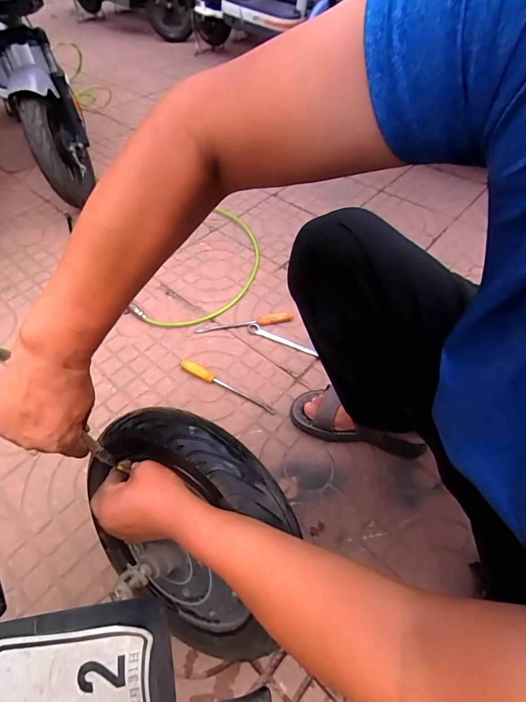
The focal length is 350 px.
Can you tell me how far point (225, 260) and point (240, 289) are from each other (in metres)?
0.151

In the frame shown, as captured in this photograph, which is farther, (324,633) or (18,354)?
(18,354)

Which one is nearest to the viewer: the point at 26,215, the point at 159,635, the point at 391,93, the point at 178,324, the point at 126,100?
the point at 391,93

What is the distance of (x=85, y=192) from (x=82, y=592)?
3.949 ft

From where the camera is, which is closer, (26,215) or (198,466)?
(198,466)

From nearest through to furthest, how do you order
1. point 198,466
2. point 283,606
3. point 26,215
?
1. point 283,606
2. point 198,466
3. point 26,215

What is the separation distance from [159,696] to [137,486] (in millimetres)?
196

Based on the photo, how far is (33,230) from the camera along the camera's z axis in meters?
1.239

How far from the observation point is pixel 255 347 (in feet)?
2.995

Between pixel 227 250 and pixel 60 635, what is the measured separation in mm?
1109

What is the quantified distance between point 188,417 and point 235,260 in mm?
803

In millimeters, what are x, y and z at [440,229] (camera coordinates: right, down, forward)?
(620, -423, 1237)

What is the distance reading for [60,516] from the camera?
67.8cm

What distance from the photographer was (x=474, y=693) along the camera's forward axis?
0.652ft

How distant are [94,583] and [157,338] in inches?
21.58

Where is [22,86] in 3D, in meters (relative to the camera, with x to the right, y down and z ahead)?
(-0.674, -0.742, 0.994)

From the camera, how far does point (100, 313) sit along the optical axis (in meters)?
0.323

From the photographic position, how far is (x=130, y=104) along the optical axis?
2112mm

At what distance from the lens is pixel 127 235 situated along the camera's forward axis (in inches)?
11.52

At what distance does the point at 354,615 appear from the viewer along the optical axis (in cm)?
26.3

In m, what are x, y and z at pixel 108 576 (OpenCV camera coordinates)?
(-0.265, 0.386, 0.607)

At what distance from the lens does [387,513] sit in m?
0.668

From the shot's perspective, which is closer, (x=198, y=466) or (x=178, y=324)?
(x=198, y=466)
